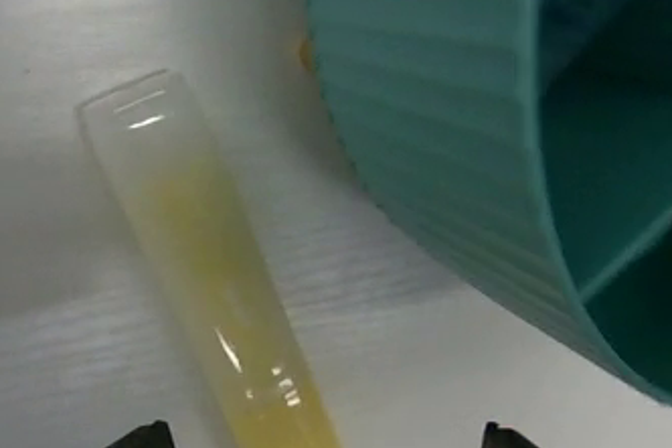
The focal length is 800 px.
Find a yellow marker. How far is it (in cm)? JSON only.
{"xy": [146, 130], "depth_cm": 16.9}
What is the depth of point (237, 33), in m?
0.172
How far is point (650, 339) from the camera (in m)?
0.161
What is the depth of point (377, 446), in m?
0.235
